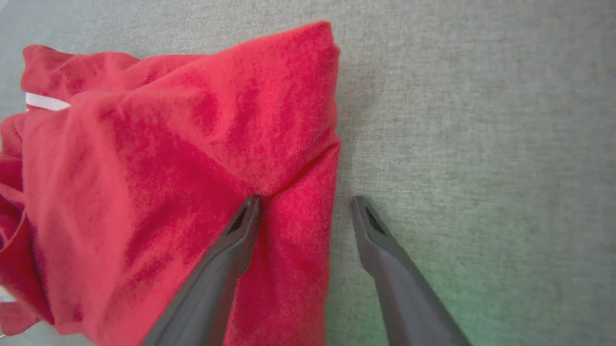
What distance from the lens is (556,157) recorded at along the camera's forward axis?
0.07 m

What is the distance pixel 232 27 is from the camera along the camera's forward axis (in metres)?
0.12

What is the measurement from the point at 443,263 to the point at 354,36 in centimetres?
9.8

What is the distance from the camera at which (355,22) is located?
0.10 m

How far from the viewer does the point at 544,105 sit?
77mm

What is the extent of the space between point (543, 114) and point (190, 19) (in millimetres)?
170

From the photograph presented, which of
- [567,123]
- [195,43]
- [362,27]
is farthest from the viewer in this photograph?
[195,43]

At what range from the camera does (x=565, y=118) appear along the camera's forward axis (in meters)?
0.07

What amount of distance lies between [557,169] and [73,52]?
280 mm

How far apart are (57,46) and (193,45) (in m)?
0.14

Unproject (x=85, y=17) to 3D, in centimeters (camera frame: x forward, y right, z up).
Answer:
(16.7, -16.8, 13.1)

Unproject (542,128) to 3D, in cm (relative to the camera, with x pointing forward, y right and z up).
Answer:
(7.7, 7.9, 2.1)

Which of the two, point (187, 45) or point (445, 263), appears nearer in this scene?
point (445, 263)

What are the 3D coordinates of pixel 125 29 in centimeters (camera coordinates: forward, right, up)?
(14.8, -11.8, 10.5)

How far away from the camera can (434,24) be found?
0.09 metres

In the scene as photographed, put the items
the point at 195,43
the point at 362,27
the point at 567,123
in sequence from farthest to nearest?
the point at 195,43
the point at 362,27
the point at 567,123

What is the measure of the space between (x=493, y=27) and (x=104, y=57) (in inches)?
8.34

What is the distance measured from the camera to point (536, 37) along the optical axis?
7.9 cm

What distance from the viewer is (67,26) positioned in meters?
0.17

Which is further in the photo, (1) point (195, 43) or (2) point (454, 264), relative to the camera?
(1) point (195, 43)

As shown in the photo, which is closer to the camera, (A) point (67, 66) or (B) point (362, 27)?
(B) point (362, 27)

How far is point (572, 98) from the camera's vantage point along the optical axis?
0.07 metres
